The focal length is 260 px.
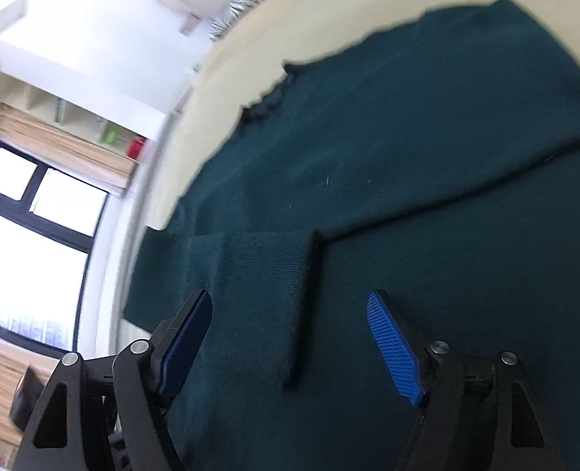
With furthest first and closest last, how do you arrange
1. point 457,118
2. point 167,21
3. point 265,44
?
1. point 167,21
2. point 265,44
3. point 457,118

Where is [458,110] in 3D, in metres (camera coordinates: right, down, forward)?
(0.106, -0.077, 0.127)

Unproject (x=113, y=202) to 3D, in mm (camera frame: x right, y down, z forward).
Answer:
(-1608, -289, 2013)

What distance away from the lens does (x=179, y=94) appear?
172.4 centimetres

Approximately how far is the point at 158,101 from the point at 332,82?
1.982m

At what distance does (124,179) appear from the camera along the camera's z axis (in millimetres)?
1933

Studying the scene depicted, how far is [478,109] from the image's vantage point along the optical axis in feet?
0.382

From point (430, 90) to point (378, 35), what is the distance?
12.9cm

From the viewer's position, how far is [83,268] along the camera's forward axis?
5.935ft

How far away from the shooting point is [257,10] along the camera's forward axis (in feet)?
2.431

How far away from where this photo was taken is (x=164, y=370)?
6.6 centimetres

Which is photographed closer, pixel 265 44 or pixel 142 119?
pixel 265 44

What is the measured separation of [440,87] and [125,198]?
226.1 centimetres

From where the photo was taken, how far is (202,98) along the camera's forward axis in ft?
2.278

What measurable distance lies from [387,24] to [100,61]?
2227 millimetres

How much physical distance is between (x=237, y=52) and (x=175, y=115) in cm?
134.6

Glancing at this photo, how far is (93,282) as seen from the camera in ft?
5.783

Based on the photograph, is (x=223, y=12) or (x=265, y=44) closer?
(x=265, y=44)

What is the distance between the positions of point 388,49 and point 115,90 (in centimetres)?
207.3

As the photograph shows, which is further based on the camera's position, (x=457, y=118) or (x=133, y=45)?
(x=133, y=45)

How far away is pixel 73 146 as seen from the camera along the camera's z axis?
162.3 centimetres

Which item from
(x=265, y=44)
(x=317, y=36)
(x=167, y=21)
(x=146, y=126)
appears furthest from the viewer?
(x=146, y=126)

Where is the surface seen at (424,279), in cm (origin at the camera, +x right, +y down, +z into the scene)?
(6.9, 2.3, 12.2)
